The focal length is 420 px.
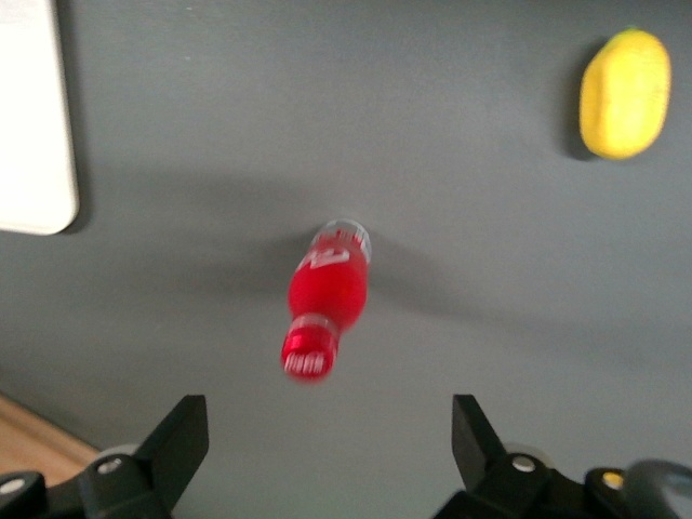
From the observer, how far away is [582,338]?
0.391 m

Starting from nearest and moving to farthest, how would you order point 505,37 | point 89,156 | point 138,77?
point 505,37 < point 138,77 < point 89,156

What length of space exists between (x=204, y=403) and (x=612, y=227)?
1.168 feet

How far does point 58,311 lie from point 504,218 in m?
0.436

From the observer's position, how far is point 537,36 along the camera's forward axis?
311 millimetres

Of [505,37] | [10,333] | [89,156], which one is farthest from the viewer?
[10,333]

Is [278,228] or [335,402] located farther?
[335,402]

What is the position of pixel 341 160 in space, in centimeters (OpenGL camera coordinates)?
(-0.8, 8.3, -34.9)

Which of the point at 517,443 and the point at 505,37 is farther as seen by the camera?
the point at 517,443

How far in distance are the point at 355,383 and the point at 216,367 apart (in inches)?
5.58

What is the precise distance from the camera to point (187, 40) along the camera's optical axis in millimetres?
325

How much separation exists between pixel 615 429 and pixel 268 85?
0.470 meters

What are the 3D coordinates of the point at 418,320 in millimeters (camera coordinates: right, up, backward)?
(64, -57, -394)

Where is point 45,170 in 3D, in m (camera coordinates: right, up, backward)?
(-0.267, 0.079, -0.362)

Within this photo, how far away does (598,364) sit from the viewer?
400 mm

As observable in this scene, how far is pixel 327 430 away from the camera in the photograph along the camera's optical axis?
44.3 cm

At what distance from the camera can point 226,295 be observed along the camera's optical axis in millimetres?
396

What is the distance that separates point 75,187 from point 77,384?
0.217 metres

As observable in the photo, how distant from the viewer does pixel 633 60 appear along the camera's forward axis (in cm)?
27.6

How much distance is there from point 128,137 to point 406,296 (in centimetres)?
28.0

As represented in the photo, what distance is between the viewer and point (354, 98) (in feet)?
1.090

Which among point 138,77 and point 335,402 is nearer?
point 138,77

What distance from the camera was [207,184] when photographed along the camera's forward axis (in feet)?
1.186
